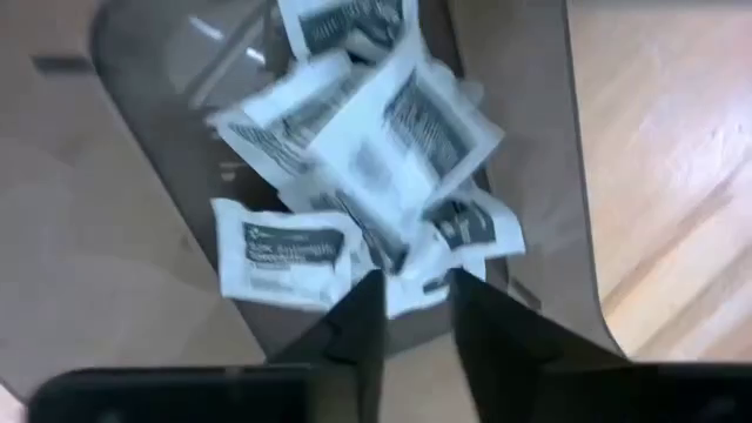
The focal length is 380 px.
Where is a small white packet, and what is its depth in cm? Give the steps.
Position in the image: (288, 253)
Edge pixels: (219, 249), (351, 264)
Size in the image = sqrt((351 - 219)**2 + (264 - 249)**2) = 133 px
Actual size ~ 4.9 cm
Distance from the camera = focal length * actual size / size in the image = 380 * 4.9 / 133 = 14.0 cm
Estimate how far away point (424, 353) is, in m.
0.190
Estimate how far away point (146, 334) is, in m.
0.161
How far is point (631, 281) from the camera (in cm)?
19.7
